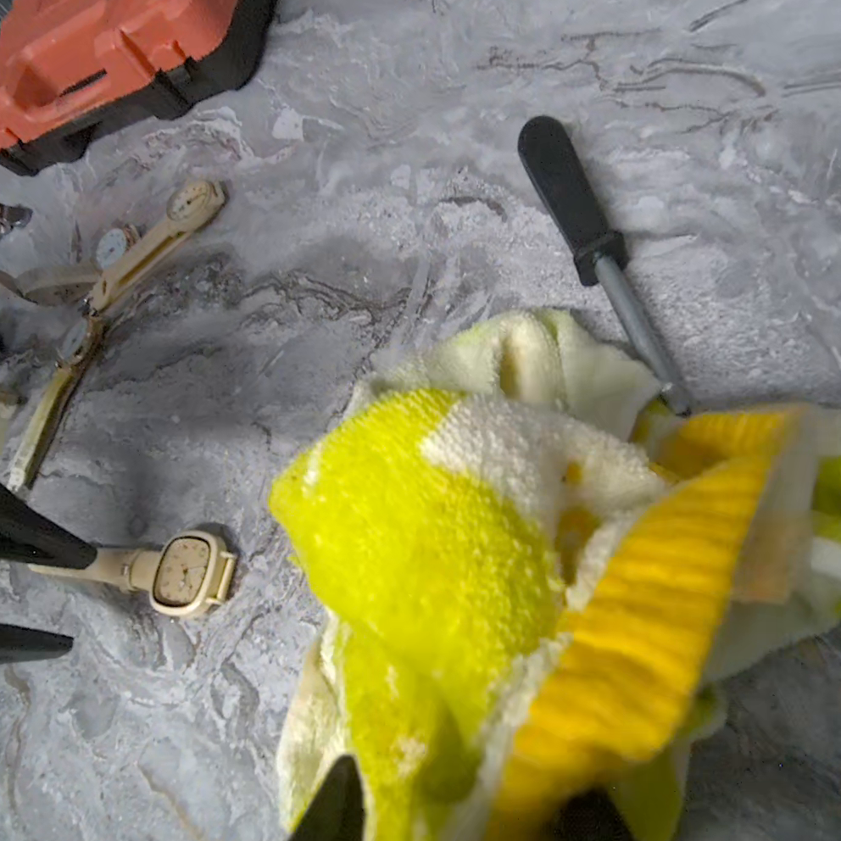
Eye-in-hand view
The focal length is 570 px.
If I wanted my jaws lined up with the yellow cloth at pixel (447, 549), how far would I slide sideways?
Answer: Maybe 0.4 cm left.
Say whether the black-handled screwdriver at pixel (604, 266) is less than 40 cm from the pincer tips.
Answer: Yes
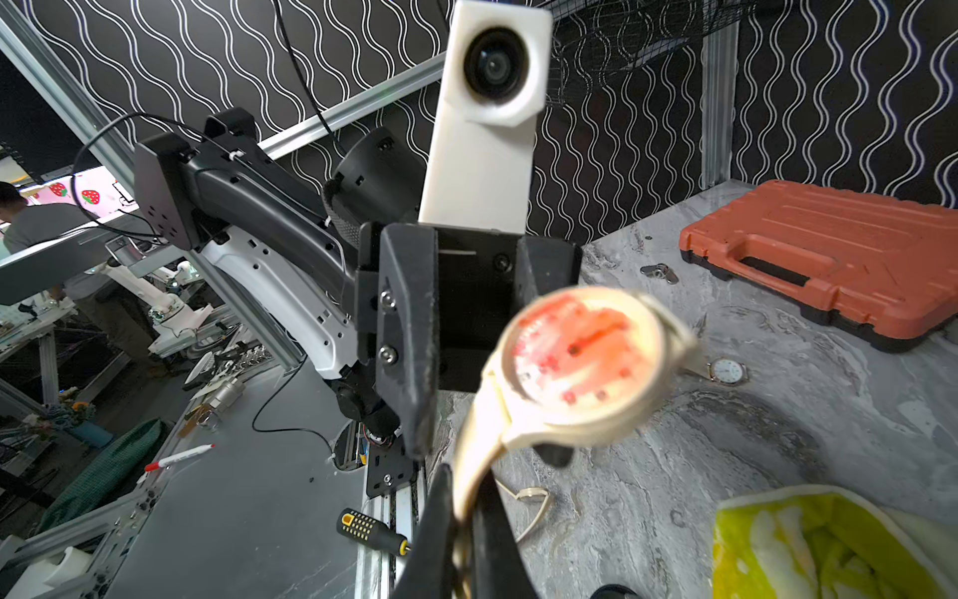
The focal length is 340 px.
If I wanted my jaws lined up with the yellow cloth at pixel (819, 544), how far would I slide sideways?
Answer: Maybe 27.7 cm right.
